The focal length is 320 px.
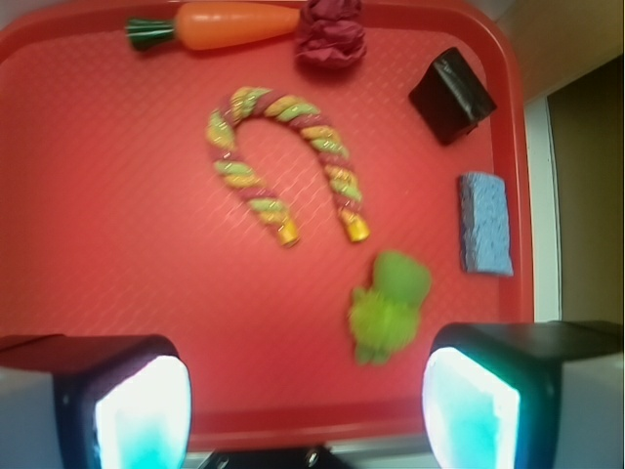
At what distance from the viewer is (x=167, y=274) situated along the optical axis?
21.5 centimetres

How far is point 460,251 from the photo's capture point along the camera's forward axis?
0.747ft

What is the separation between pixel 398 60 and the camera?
232mm

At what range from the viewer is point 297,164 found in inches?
8.76

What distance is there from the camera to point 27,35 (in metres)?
0.207

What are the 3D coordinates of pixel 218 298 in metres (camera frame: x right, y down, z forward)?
(-0.053, 0.040, 0.217)

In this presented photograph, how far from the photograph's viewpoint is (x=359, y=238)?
20.7 centimetres

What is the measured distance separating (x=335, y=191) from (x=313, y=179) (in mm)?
20

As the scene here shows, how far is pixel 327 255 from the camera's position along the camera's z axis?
0.730 feet

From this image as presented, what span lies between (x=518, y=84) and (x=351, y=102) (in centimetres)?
12.5

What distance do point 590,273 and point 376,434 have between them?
0.196m

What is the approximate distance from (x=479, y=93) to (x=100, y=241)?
26.1cm

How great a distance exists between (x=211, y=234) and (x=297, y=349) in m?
0.097

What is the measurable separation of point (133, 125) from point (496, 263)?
10.38 inches

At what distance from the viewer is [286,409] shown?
0.218 meters

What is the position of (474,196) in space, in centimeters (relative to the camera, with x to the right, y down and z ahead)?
(11.7, -2.8, 20.9)

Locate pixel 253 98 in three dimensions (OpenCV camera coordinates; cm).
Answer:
(-2.8, -9.2, 20.7)

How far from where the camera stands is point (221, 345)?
0.709 ft
